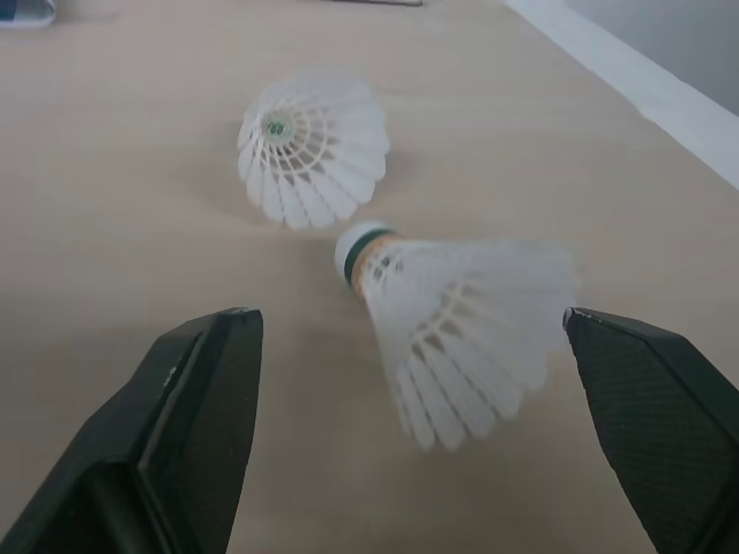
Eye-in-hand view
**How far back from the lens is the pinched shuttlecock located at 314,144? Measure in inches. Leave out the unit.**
7.1

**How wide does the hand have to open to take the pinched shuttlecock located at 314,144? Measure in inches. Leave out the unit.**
2.3

